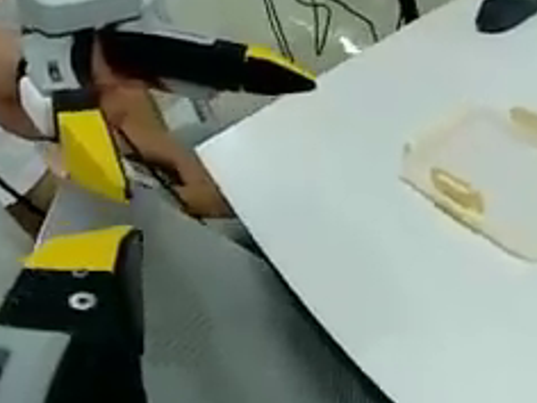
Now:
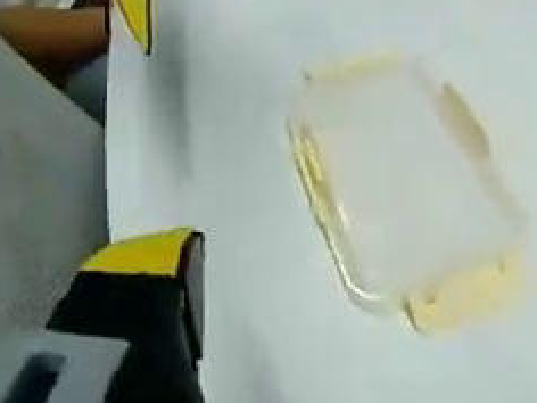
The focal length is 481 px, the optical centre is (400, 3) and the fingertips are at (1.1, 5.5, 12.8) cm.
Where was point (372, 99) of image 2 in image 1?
[468, 139]
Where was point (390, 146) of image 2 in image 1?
[494, 164]
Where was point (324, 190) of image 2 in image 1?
[473, 200]
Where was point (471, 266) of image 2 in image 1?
out of view
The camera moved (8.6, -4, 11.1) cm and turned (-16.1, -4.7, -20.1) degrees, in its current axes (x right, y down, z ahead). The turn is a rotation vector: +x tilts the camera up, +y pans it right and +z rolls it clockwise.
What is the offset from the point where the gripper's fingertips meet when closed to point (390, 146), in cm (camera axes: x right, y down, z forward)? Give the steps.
Same point in image 1: (494, 164)
Lens distortion: small
With the camera's turn undone = (494, 164) rotated by (16.1, 4.7, 20.1) degrees = (492, 55)
Disparity in x = 492 − 390 = 102 px
Pixels from centre = 492 − 400 = 92 px
Depth = (focal length × move right − pixels from centre × move ahead) ÷ disparity = (481 × 8.6 − 92 × 11.1) ÷ 102 = (4136.6 − 1021.2) ÷ 102 = 3115.4 ÷ 102 = 30.5 cm
Right of the camera ≈ -0.7 cm
Down from the camera ≈ 9.4 cm
From the fingertips = (right, down, depth) − fingertips = (-0.7, 9.4, 30.5) − (1.1, 5.5, 12.8) = (-1.8, 3.9, 17.7) cm
Between the fingers? no
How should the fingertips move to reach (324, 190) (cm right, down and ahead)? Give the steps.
Same point in image 1: (473, 200)
Lens distortion: large, but it mostly cancels out here
With the camera's turn undone = (473, 200) rotated by (16.1, 4.7, 20.1) degrees = (461, 77)
Disparity in x = 461 − 324 = 137 px
Pixels from centre = 461 − 400 = 61 px
Depth = (focal length × move right − pixels from centre × move ahead) ÷ disparity = (481 × 8.6 − 61 × 11.1) ÷ 137 = (4136.6 − 677.1) ÷ 137 = 3459.5 ÷ 137 = 25.3 cm
Right of the camera ≈ -4.3 cm
Down from the camera ≈ 10.5 cm
From the fingertips = (right, down, depth) − fingertips = (-4.3, 10.5, 25.3) − (1.1, 5.5, 12.8) = (-5.4, 5.0, 12.5) cm
Between the fingers? no
